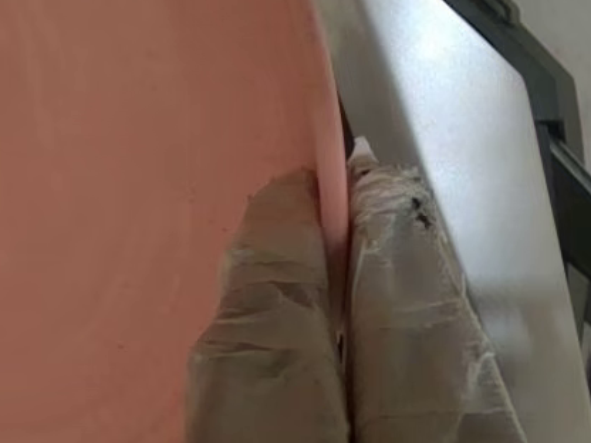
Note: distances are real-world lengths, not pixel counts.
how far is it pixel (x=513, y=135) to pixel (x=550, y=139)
roughly 24mm
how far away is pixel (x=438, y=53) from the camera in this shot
roughly 432mm
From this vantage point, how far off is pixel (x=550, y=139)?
roughly 456mm
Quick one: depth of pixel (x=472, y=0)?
roughly 440mm
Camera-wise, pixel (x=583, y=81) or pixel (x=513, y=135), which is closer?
pixel (x=513, y=135)
